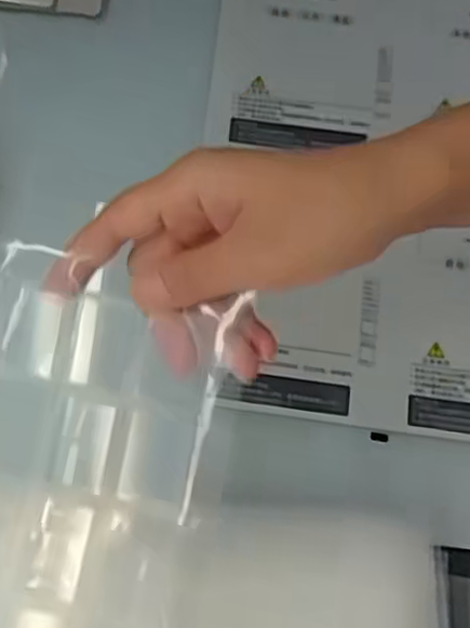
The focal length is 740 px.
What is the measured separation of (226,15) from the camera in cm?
56.3

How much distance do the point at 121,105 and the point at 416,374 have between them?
11.91 inches

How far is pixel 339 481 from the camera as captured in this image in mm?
473

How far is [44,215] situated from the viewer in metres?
0.61

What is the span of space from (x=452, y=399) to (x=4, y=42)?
0.41m

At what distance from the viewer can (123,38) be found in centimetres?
56.5

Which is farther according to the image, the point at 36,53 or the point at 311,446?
the point at 36,53

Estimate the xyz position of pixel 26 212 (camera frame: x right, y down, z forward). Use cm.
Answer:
(-17.7, -8.6, 60.6)

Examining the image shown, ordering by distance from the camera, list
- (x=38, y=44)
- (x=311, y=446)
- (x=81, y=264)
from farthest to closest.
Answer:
(x=38, y=44), (x=311, y=446), (x=81, y=264)

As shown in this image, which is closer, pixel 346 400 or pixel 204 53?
pixel 346 400

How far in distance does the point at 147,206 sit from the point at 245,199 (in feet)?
0.14

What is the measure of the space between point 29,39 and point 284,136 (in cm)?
21.1

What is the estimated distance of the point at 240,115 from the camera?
1.751 feet

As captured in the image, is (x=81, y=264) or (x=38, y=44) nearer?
(x=81, y=264)

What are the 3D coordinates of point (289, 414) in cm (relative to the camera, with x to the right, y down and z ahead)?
(3.3, 6.4, 48.1)

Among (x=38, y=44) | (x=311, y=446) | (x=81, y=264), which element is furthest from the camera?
(x=38, y=44)

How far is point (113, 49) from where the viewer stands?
1.843 ft

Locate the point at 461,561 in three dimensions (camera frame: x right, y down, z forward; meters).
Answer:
(0.138, 0.153, 0.480)

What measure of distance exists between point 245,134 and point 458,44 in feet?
0.60

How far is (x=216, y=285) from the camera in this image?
0.29 meters

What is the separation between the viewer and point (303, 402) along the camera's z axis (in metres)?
0.48

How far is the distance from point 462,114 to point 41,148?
381 millimetres

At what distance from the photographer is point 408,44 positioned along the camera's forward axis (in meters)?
0.57
